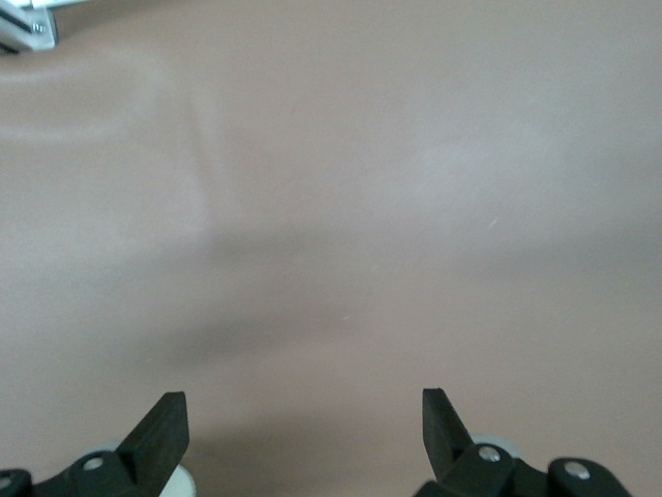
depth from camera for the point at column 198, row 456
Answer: Its depth is about 459 mm.
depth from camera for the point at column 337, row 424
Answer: Its depth is about 452 mm.
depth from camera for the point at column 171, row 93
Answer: Its depth is about 412 mm.
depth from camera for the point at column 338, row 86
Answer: Its depth is about 408 mm.
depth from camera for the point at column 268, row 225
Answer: Its depth is about 427 mm.
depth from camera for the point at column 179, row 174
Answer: Its depth is about 421 mm.
